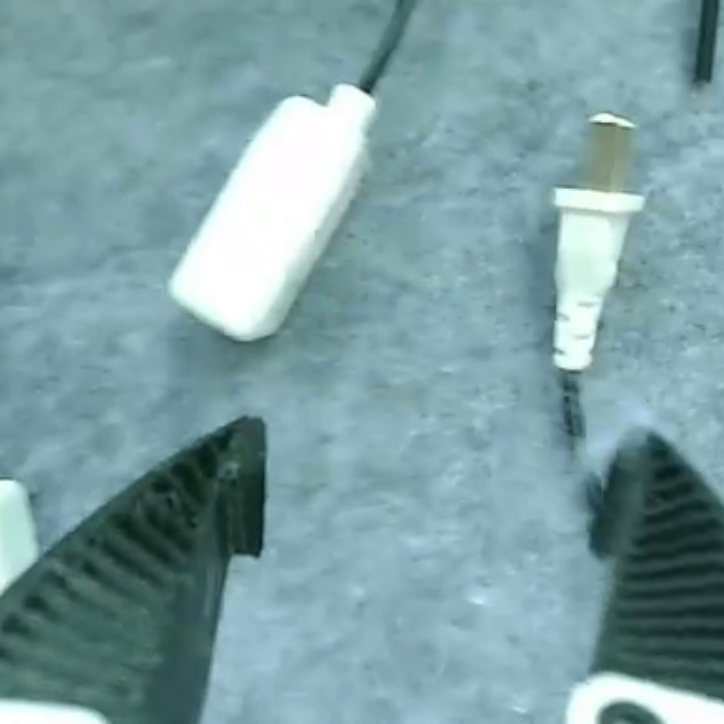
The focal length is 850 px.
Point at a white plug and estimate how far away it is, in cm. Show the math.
Pixel: (259, 244)
Endpoints: (212, 325), (348, 85)
Apparent size = √((348 - 212)² + (325 - 85)²) = 276 px
True size ≈ 5.9 cm
Distance = focal length · true size / apparent size = 850 · 5.9 / 276 = 18.2 cm
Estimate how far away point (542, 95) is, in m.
0.201
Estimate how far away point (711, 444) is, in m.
0.189
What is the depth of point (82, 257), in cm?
21.6
